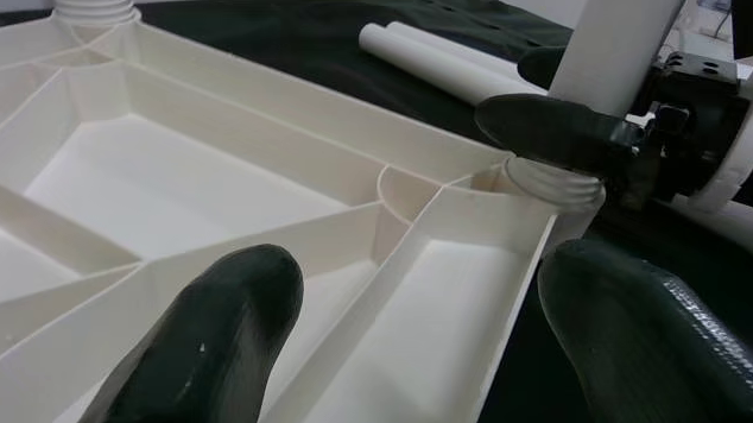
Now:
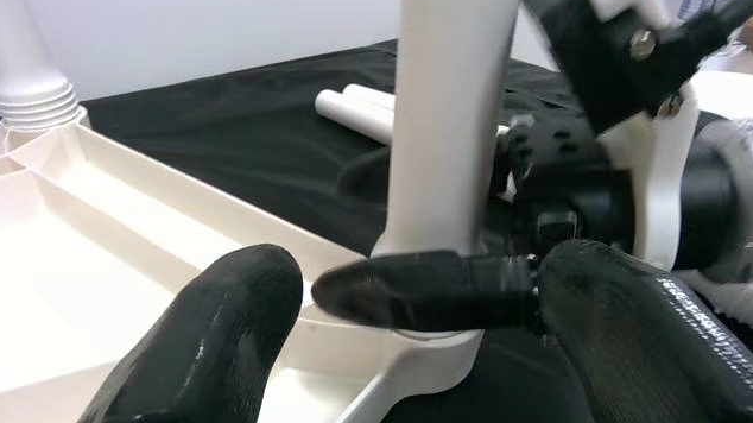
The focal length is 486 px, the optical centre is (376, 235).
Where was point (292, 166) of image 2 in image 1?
hidden
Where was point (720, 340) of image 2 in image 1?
on the gripper
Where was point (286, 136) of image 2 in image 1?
[331, 63]
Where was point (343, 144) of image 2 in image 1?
[387, 78]
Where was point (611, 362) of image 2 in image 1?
on the gripper
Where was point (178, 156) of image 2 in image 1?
hidden
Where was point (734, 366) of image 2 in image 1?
on the gripper
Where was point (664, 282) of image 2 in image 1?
on the gripper
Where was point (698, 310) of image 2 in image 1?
on the gripper
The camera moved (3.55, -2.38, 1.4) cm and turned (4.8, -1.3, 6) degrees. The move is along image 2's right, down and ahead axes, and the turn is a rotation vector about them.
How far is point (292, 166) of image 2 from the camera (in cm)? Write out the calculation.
In image 1: hidden, so can't triangulate
Estimated depth ≈ 37.7 cm
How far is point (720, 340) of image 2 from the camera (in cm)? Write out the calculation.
In image 1: it moves with the camera, so can't triangulate
Estimated depth ≈ 6.2 cm
